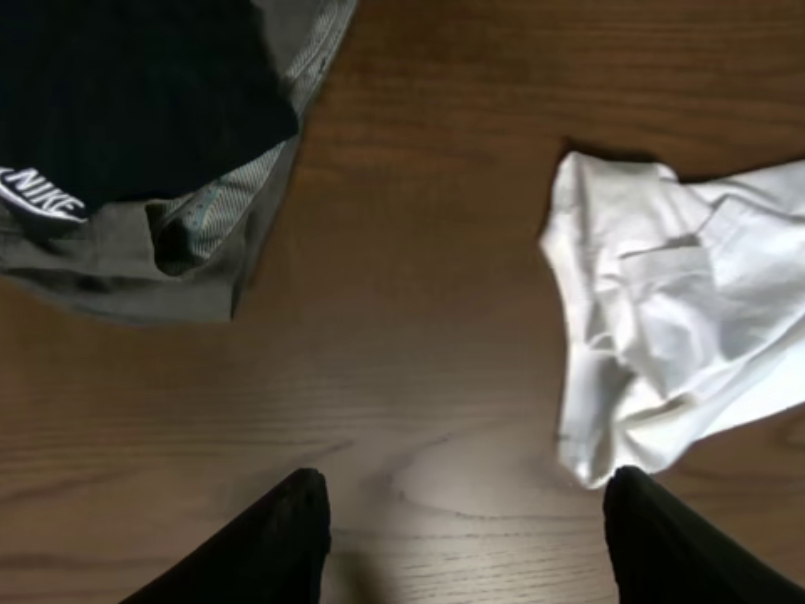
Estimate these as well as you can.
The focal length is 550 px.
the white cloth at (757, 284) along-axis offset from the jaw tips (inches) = 11.2
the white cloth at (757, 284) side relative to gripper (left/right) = right
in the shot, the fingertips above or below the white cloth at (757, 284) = below
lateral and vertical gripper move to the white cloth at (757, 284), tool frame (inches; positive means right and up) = [8.1, -3.4]
